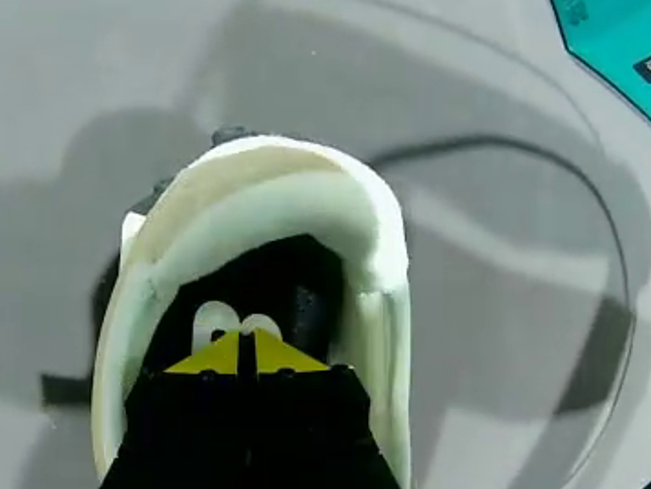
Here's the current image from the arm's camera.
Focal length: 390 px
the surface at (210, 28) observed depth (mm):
168
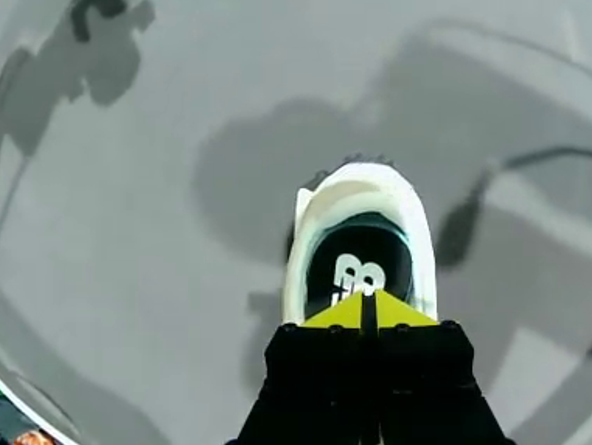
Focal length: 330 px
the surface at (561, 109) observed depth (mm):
225
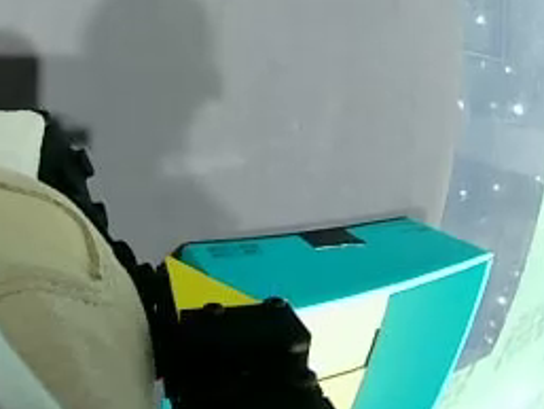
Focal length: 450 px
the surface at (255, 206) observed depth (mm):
442
